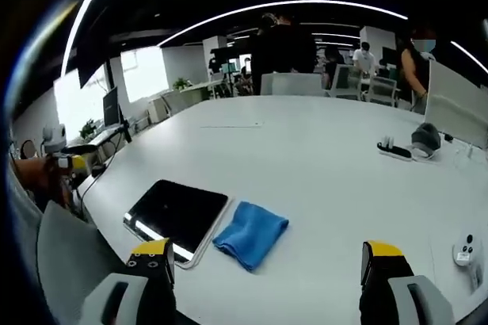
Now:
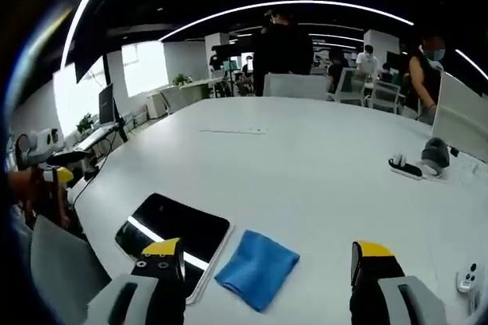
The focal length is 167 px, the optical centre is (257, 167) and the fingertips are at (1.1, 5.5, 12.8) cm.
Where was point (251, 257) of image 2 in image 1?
[245, 224]
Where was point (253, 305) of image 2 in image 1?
[245, 264]
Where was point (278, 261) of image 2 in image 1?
[268, 226]
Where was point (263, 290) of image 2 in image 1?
[254, 252]
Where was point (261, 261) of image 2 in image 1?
[253, 227]
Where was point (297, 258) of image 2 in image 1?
[286, 223]
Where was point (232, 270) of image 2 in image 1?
[228, 235]
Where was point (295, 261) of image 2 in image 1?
[285, 226]
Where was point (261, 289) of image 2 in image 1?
[253, 252]
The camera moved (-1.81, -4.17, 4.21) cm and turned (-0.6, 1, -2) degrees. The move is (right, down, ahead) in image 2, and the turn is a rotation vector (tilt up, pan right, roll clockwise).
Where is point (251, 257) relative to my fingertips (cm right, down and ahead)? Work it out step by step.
In image 1: (245, 224)
Lens distortion: too large to triangulate
Depth ≈ 20.7 cm
Right of the camera ≈ -0.8 cm
Down from the camera ≈ 12.4 cm
From the fingertips = (right, down, depth) − fingertips = (-0.8, 12.4, 20.7) − (1.1, 5.5, 12.8) = (-1.9, 6.9, 7.9) cm
Between the fingers? no
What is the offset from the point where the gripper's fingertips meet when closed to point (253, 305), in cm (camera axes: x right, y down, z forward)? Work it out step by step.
In image 1: (245, 264)
Lens distortion: too large to triangulate
Depth ≈ 15.3 cm
Right of the camera ≈ -0.6 cm
Down from the camera ≈ 16.9 cm
From the fingertips = (right, down, depth) − fingertips = (-0.6, 16.9, 15.3) − (1.1, 5.5, 12.8) = (-1.7, 11.4, 2.5) cm
Between the fingers? no
